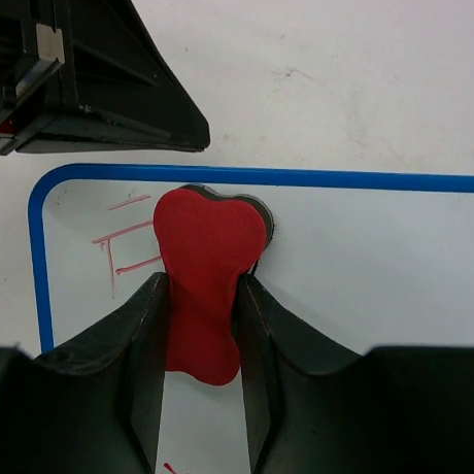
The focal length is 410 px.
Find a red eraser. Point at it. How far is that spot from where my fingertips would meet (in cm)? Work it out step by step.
Where the fingertips would meet: pixel (196, 276), depth ≈ 14.9 cm
Red eraser: pixel (208, 252), depth ≈ 13.0 cm
Ahead = object depth - fingertip depth = 13.0 - 14.9 = -1.9 cm
Right of the fingertips ≈ 0.4 cm
Down from the fingertips ≈ -1.0 cm
Straight-line distance = √(ahead² + right² + down²) = √((-1.9)² + 0.4² + (-1.0)²) = 2.2 cm
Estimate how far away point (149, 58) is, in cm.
16.3
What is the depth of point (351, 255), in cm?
15.2
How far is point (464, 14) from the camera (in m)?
0.37
